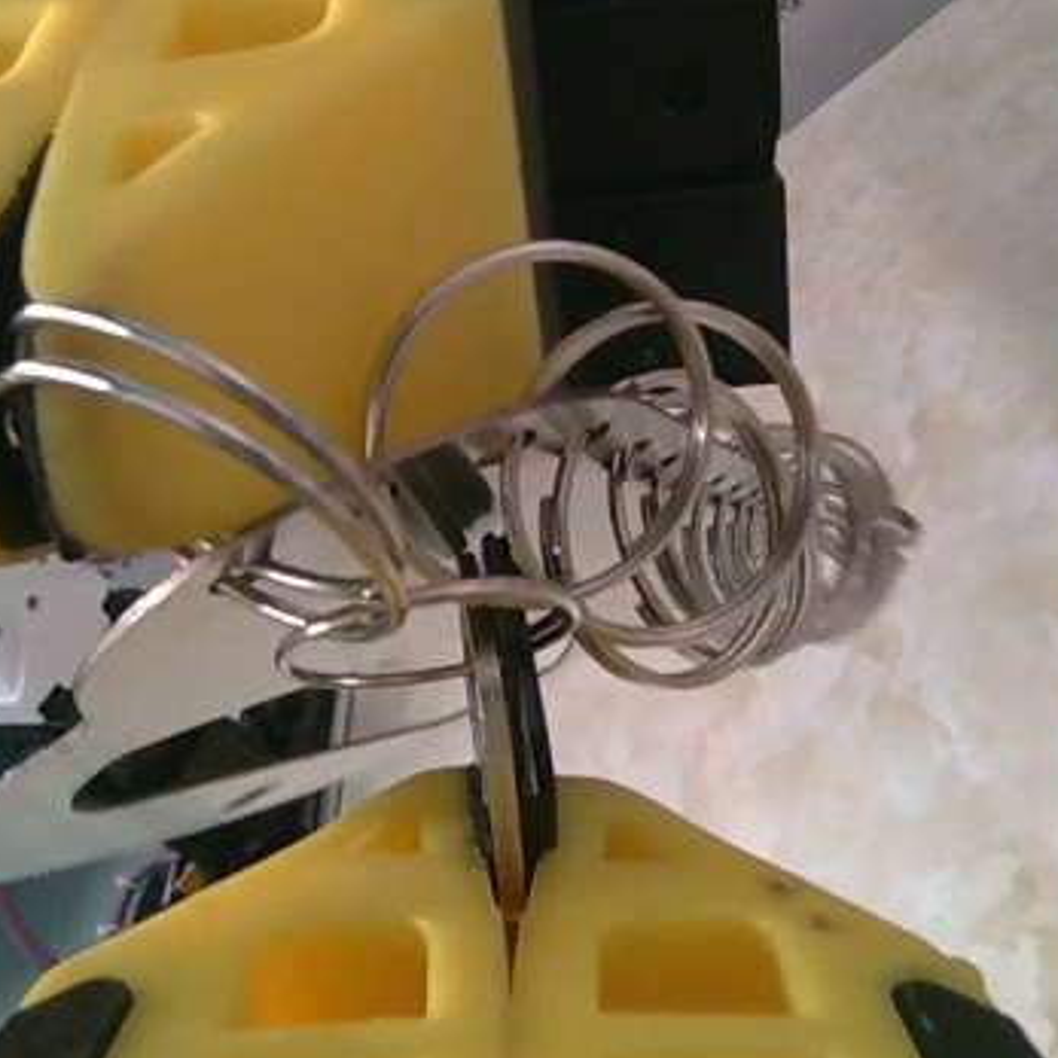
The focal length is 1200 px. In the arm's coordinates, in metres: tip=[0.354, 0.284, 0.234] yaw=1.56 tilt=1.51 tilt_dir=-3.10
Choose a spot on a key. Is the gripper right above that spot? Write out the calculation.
Key: pixel (507, 721)
Spot straight below the gripper: (521, 850)
Offset right in the image ≈ 0.010 m
Offset up in the image ≈ -0.003 m
Image right, in the arm's axes = (cos(yaw), sin(yaw)) = (cos(1.56), sin(1.56)) = (0.011, 1.000)
Image up, in the arm's axes = (-sin(yaw), cos(yaw)) = (-1.000, 0.011)
Move = offset right × image right + offset up × image up = 0.010 × (0.011, 1.000) + (-0.003) × (-1.000, 0.011) = (0.003, 0.010) m
New position = tip + move = (0.354, 0.284) + (0.003, 0.010) = (0.357, 0.294) m
Length of the move = √(0.003² + 0.010²) = 0.010 m
Lined up (within 0.02 m)? 0.010 < 0.02, so yes
